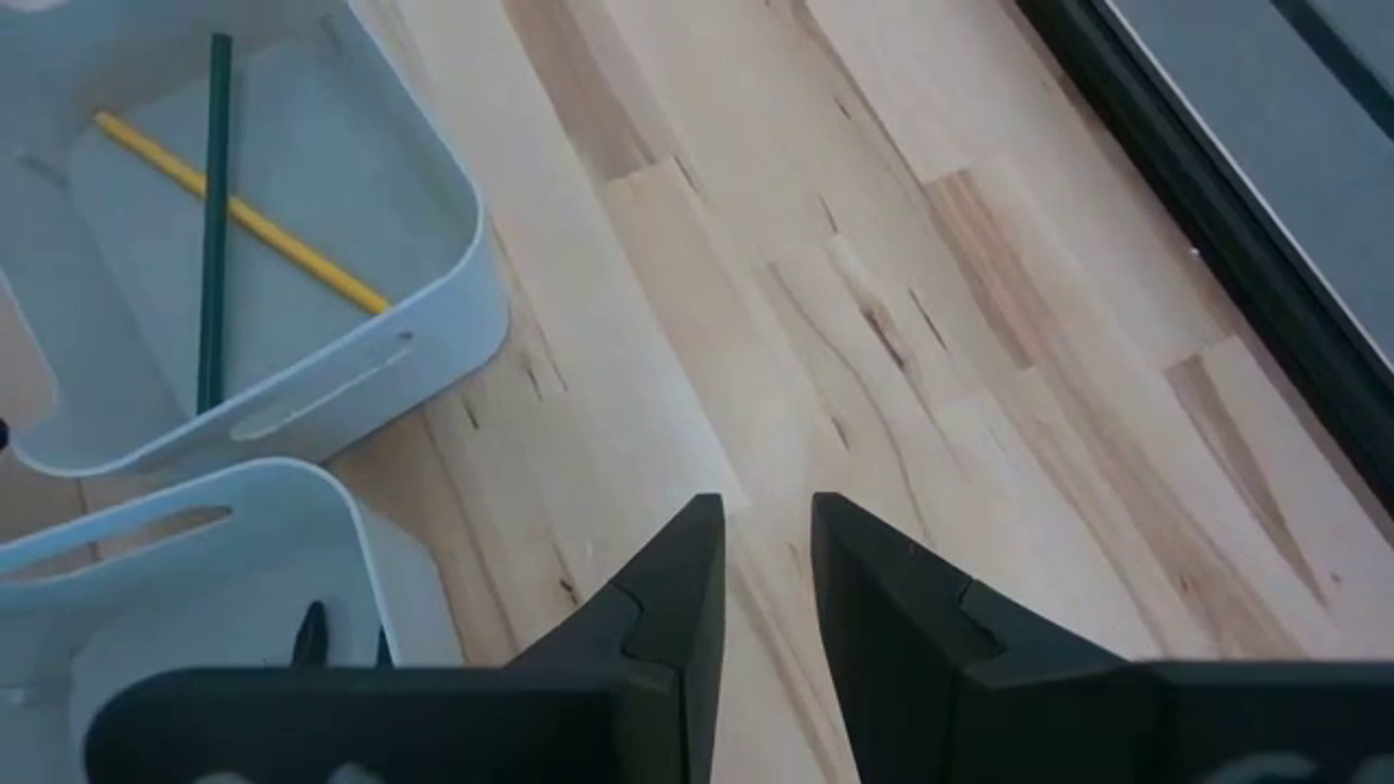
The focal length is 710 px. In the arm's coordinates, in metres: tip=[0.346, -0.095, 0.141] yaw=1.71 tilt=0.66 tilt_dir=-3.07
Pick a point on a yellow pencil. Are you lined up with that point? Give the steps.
Yellow pencil: pixel (260, 218)
Where the gripper would land if it went straight down: (706, 572)
Gap right in the image ~ -0.181 m
Gap up in the image ~ 0.138 m
Image right, in the arm's axes = (cos(yaw), sin(yaw)) = (cos(1.71), sin(1.71)) = (-0.139, 0.990)
Image up, in the arm's axes = (-sin(yaw), cos(yaw)) = (-0.990, -0.139)
Move = gap right * image right + gap up * image up = -0.181 * (-0.139, 0.990) + 0.138 * (-0.990, -0.139) = (-0.111, -0.198) m
New position = tip + move = (0.346, -0.095) + (-0.111, -0.198) = (0.235, -0.293) m
Distance to move = sqrt((-0.111)**2 + (-0.198)**2) = 0.227 m
Lined up (within 0.02 m)? 0.227 >= 0.02, so no
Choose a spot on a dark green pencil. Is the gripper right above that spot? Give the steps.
Dark green pencil: pixel (212, 240)
Where the gripper would land if it went straight down: (706, 572)
Gap right in the image ~ -0.198 m
Gap up in the image ~ 0.129 m
Image right, in the arm's axes = (cos(yaw), sin(yaw)) = (cos(1.71), sin(1.71)) = (-0.139, 0.990)
Image up, in the arm's axes = (-sin(yaw), cos(yaw)) = (-0.990, -0.139)
Move = gap right * image right + gap up * image up = -0.198 * (-0.139, 0.990) + 0.129 * (-0.990, -0.139) = (-0.100, -0.214) m
New position = tip + move = (0.346, -0.095) + (-0.100, -0.214) = (0.246, -0.309) m
Distance to move = sqrt((-0.100)**2 + (-0.214)**2) = 0.236 m
Lined up (within 0.02 m)? 0.236 >= 0.02, so no
